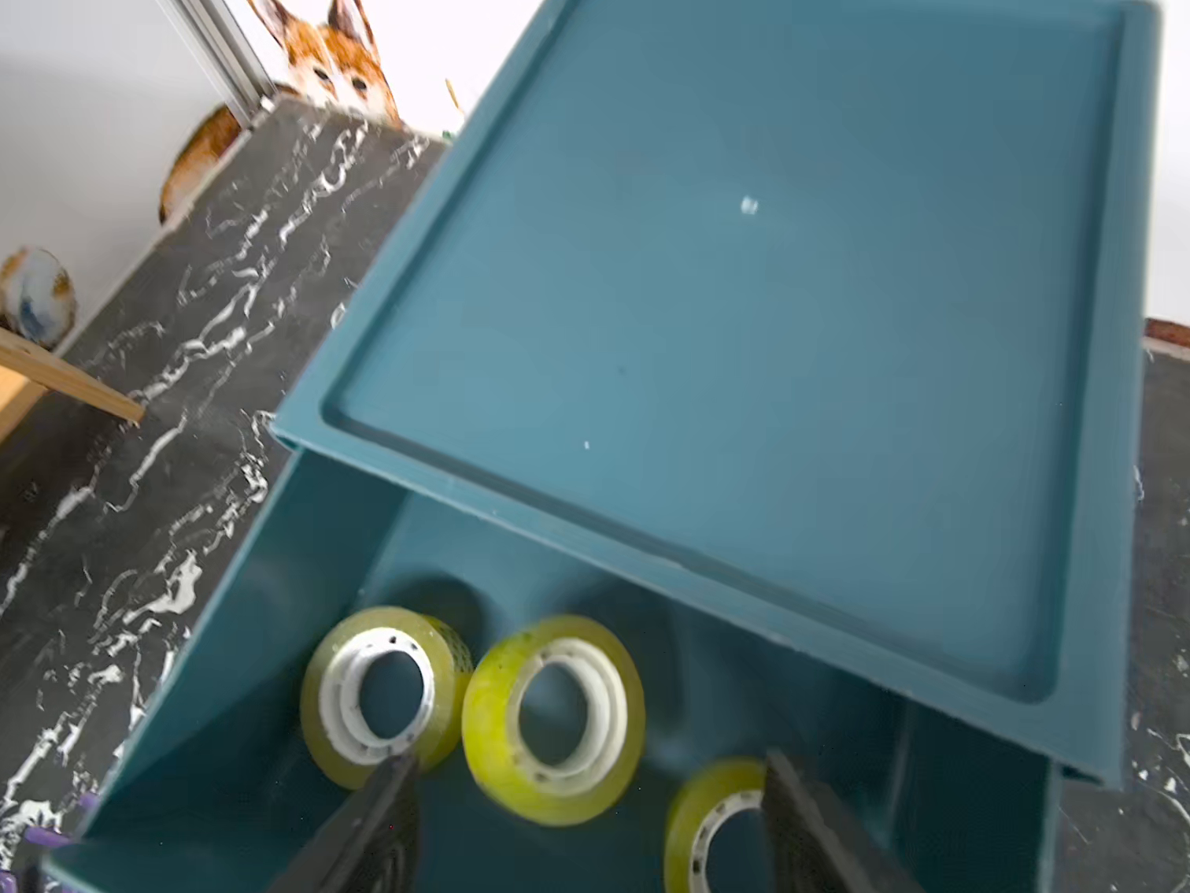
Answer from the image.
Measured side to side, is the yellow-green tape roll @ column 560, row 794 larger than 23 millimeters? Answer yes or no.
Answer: yes
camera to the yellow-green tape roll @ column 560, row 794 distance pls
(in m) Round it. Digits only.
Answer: 0.14
